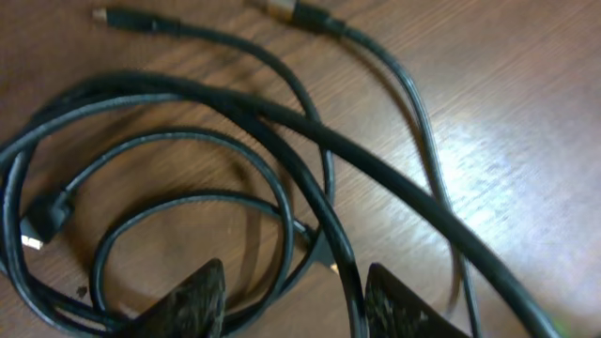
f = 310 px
<question>Which is nearer to the camera, would you say: pixel 446,37 or pixel 43,67? Tell me briefly.</question>
<answer>The closer one is pixel 43,67.</answer>
<question>Locate a small dark plug and estimate the distance from the camera (m). Not visible? Then just say "missing".</question>
<answer>114,18, 0.139 m</answer>
